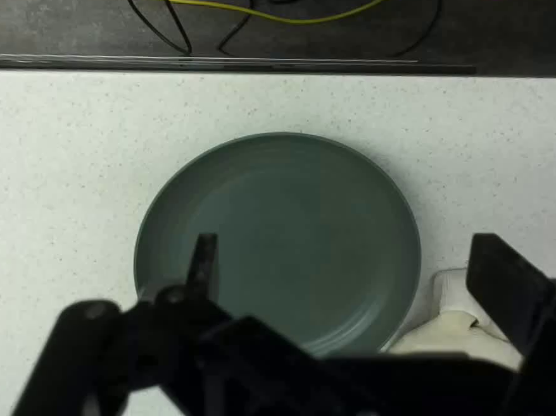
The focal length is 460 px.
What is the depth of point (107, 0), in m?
1.176
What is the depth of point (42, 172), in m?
0.414
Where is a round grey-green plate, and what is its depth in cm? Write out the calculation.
Pixel: (304, 208)
Opposite edges: (162, 189), (417, 282)
Size in pixels = sqrt((417 - 162)**2 + (282 - 189)**2) = 271 px
Physical size ~ 24.5 cm
Depth = focal length * physical size / size in pixels = 460 * 24.5 / 271 = 41.6 cm
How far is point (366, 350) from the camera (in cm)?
44.7
